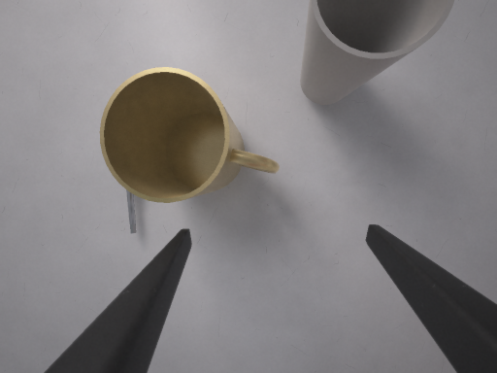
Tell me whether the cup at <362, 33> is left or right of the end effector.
Right

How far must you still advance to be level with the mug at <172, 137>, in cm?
Approximately 16.2 cm

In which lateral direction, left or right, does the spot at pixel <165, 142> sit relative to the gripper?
Left

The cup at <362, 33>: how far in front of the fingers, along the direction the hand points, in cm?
Approximately 14.3 cm

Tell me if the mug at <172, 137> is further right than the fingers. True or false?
False

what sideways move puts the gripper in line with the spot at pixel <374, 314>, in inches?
Right: 4.7 in

